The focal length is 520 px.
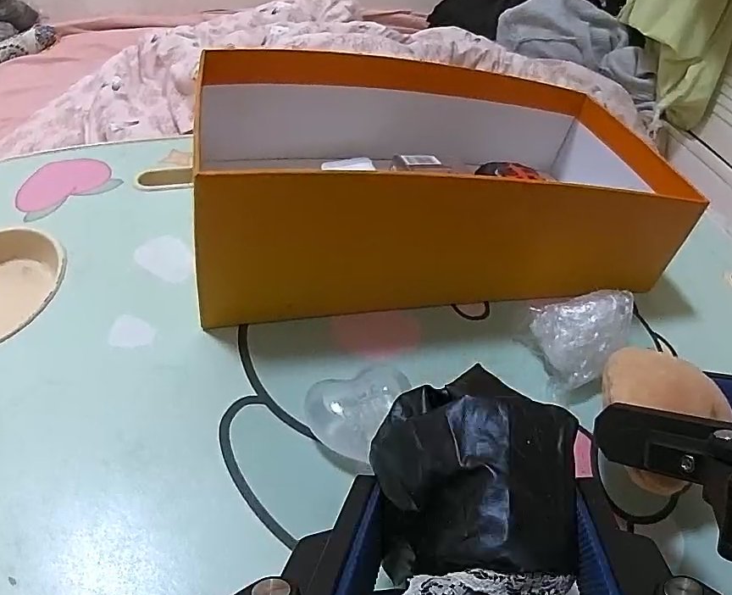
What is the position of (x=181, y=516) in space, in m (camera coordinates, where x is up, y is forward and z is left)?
(-0.063, 0.141, 0.058)

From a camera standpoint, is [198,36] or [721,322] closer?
[721,322]

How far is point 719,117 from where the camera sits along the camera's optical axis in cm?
85.5

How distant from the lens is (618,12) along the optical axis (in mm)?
1119

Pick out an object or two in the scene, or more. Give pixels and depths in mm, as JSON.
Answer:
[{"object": "crumpled black garment", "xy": [474, 513], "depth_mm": 95}]

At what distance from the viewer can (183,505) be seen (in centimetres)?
14.4

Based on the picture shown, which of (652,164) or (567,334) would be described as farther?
(652,164)

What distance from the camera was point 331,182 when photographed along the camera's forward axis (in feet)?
0.54

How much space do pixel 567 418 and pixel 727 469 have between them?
4.3cm

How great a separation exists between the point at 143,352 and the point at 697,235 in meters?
0.38

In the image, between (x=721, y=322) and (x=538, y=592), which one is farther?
(x=721, y=322)

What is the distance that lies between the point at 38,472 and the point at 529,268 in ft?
0.69

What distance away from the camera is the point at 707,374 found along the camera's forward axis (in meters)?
0.16

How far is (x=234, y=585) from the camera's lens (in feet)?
0.42

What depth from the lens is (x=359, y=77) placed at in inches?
10.51

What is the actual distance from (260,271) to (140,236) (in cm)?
8.7

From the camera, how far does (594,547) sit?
79 millimetres

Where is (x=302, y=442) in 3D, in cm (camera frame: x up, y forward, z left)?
(-4.7, 16.6, 2.2)
